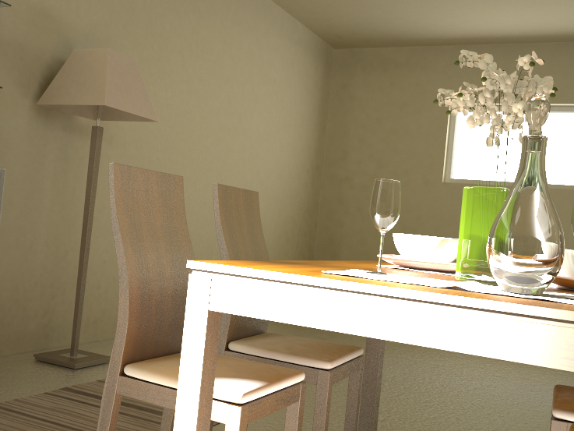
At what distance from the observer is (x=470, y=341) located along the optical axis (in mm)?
1272

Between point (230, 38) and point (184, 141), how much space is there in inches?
43.3

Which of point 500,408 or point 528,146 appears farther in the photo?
point 500,408

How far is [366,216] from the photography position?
25.2 ft

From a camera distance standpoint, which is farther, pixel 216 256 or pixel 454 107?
pixel 216 256

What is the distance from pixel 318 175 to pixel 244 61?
212 centimetres

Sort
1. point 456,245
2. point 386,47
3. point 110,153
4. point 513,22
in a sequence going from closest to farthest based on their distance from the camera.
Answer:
point 456,245, point 110,153, point 513,22, point 386,47

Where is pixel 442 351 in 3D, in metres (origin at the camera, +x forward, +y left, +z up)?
(5.76, -1.28, -1.12)

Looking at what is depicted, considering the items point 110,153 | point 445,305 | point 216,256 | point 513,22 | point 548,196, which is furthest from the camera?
point 513,22

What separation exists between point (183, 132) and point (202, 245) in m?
0.97

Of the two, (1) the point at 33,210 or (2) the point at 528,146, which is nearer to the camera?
(2) the point at 528,146

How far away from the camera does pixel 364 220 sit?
25.3 ft

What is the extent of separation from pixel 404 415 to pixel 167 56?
3.04 metres

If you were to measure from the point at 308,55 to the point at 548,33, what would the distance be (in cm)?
236

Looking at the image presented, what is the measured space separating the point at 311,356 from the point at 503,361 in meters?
3.79

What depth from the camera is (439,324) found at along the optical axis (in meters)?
1.30

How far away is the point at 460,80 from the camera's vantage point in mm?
7351

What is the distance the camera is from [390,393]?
3989mm

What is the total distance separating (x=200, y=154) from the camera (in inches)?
219

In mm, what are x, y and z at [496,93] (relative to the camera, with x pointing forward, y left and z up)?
(1815, -544, 316)

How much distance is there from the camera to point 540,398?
431 centimetres

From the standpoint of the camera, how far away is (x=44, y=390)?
3265mm

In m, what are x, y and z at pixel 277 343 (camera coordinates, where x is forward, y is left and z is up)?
(2.40, 0.03, -0.44)
